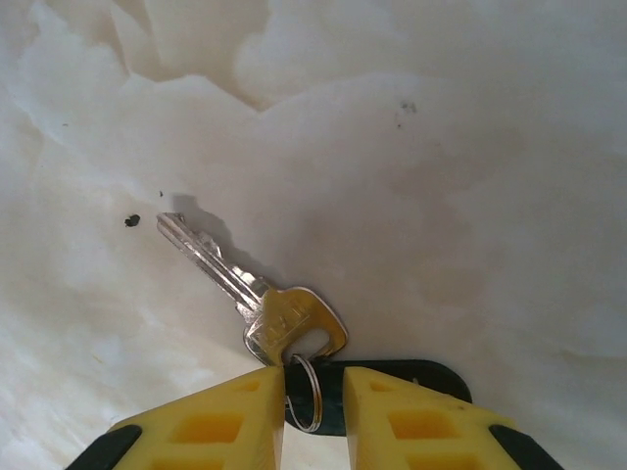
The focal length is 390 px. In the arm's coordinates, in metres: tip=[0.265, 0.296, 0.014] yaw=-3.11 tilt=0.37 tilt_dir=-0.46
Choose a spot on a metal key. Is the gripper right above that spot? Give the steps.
Metal key: at (250, 293)
Spot straight below the gripper: (317, 382)
Error right in the image ≈ -0.017 m
Error up in the image ≈ 0.021 m
Image right, in the arm's axes = (cos(yaw), sin(yaw)) = (cos(-3.11), sin(-3.11)) = (-1.000, -0.032)
Image up, in the arm's axes = (-sin(yaw), cos(yaw)) = (0.032, -1.000)
Move = error right × image right + error up × image up = -0.017 × (-1.000, -0.032) + 0.021 × (0.032, -1.000) = (0.018, -0.020) m
Target = tip + move = (0.265, 0.296) + (0.018, -0.020) = (0.283, 0.276) m
Length of the move = √(0.018² + (-0.020)²) = 0.027 m
Lined up (within 0.02 m)? 0.027 ≥ 0.02, so no
